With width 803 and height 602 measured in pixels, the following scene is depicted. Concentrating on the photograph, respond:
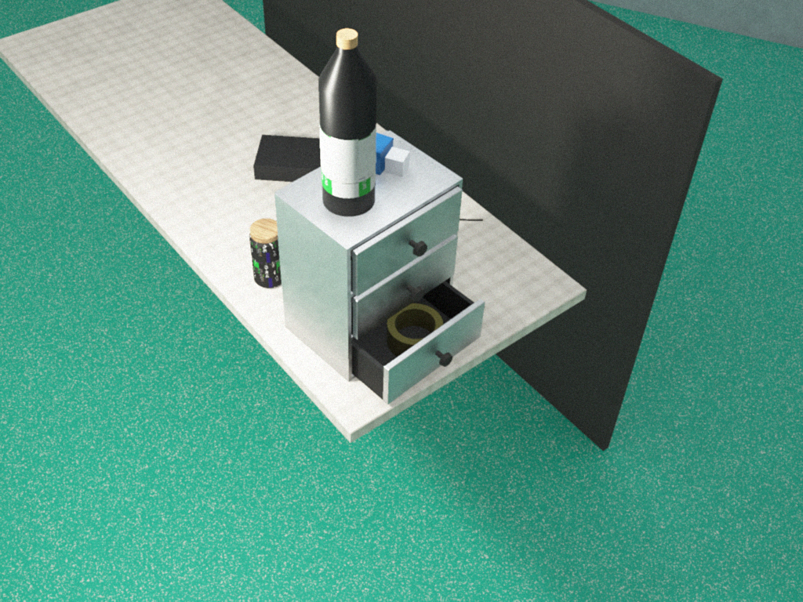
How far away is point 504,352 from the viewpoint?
2804 millimetres

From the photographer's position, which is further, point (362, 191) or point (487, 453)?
point (487, 453)

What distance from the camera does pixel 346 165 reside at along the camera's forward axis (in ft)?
5.05

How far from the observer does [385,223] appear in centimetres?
161.0

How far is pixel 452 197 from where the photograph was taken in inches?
66.12

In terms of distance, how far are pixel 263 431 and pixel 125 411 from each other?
0.38 metres

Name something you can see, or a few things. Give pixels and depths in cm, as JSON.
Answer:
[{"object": "bottle", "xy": [347, 129], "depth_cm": 149.1}, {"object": "jar", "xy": [265, 253], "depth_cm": 188.5}]

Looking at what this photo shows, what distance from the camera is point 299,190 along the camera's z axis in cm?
166.1

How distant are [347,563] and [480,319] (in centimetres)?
85.1

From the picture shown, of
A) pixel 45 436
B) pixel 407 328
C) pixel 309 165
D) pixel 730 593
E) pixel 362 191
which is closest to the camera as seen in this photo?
pixel 362 191

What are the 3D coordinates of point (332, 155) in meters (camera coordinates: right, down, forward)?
(-0.108, -0.226, 1.535)

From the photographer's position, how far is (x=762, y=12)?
400.8 centimetres

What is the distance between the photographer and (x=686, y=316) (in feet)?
9.77

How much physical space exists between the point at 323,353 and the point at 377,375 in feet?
0.46

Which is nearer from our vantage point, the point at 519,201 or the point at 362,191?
the point at 362,191

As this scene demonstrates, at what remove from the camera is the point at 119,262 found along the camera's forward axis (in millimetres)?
3061

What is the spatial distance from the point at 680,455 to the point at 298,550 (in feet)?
3.39

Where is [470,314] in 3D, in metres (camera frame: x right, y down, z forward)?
(0.125, 0.025, 1.793)
